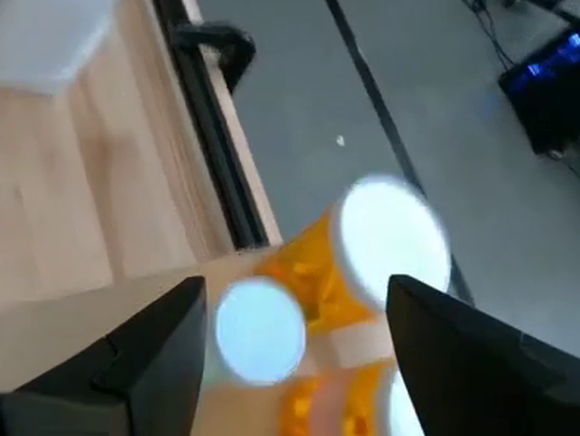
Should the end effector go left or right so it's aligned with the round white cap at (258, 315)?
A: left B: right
A
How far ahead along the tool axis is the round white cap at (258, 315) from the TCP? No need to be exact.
1 centimetre
